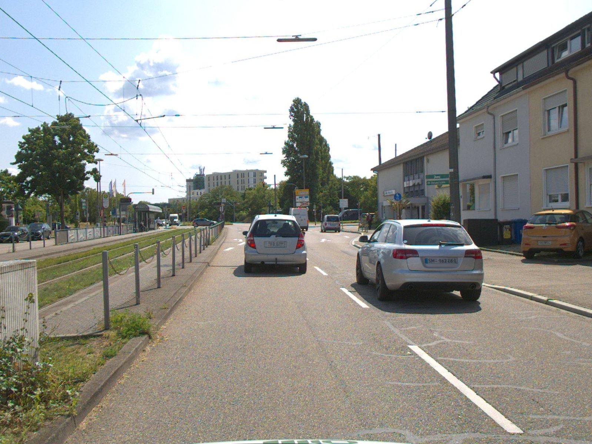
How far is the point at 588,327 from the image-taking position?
8597 millimetres

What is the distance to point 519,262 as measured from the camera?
743 inches

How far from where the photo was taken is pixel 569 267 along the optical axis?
1704 centimetres

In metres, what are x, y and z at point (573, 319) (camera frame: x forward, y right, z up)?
(9.21, 4.20, -1.41)

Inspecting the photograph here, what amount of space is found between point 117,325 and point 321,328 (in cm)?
269

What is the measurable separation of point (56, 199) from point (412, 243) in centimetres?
6850

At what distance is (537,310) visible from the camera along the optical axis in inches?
397

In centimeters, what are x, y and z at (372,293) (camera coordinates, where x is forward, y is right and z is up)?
(1233, 158, -139)

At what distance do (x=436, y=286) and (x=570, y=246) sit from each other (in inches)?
412

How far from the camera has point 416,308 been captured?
1021cm

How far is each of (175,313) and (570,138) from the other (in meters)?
19.7

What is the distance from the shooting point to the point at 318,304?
10503mm

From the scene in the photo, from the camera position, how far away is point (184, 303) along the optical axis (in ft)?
33.9

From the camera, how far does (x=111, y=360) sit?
581 centimetres

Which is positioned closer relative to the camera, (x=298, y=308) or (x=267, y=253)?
(x=298, y=308)

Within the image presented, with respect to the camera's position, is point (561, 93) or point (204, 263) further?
point (561, 93)

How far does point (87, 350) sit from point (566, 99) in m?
22.9

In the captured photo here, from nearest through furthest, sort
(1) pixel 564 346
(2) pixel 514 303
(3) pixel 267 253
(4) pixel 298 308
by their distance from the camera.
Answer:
(1) pixel 564 346, (4) pixel 298 308, (2) pixel 514 303, (3) pixel 267 253

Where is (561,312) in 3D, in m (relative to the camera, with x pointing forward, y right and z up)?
(10.03, 4.39, -1.42)

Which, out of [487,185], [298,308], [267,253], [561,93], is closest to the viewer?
[298,308]

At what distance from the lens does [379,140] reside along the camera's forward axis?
7915cm

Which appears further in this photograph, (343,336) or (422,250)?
(422,250)

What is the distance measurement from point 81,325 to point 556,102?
2277cm
